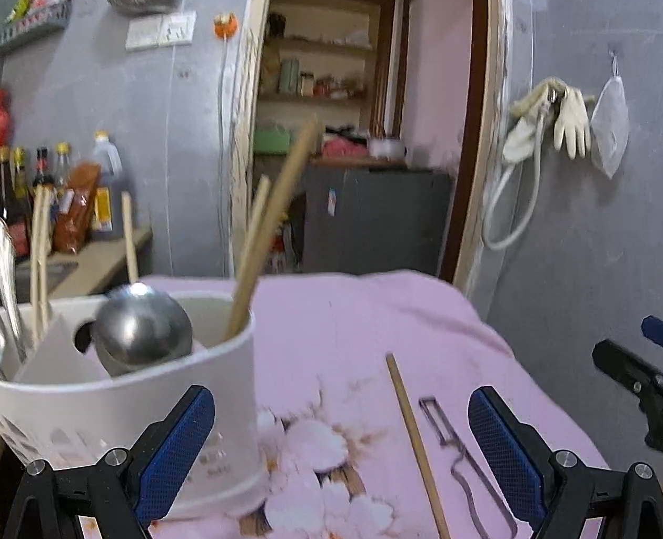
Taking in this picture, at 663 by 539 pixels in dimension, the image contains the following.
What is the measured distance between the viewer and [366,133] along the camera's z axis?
192.2cm

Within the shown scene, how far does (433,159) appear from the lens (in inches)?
57.24

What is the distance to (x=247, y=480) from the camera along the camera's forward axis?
6.26 inches

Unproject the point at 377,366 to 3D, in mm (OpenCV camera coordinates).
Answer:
(45, 95, 304)

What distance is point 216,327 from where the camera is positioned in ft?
0.517

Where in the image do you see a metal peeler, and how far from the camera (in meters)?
(468,476), 0.185 meters

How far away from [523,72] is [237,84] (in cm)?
84.1

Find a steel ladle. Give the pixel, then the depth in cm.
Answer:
(145, 331), 10.8 cm

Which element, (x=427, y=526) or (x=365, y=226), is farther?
(x=365, y=226)

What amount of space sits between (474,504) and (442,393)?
118 mm

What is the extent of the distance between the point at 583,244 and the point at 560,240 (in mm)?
85

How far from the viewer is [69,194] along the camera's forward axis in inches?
20.07

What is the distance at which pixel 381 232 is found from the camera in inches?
49.53

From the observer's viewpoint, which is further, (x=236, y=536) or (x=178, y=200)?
(x=178, y=200)

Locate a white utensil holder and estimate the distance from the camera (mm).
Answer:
[137, 418], 104 mm

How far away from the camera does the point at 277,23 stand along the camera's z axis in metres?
1.563

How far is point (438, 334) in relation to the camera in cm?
35.7

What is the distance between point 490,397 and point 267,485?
0.531 feet

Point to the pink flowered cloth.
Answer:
(337, 323)

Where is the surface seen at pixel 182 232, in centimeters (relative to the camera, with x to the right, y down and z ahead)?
(-36.5, -9.7, 73.3)
